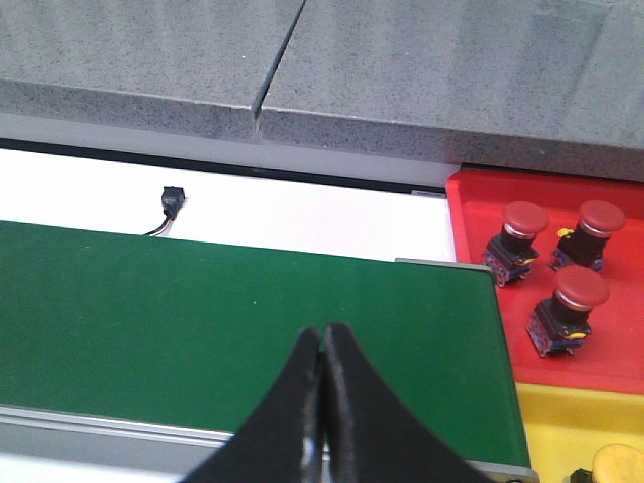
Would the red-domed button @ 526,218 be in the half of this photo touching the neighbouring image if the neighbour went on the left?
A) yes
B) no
B
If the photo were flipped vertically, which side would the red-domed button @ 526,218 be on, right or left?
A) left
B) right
B
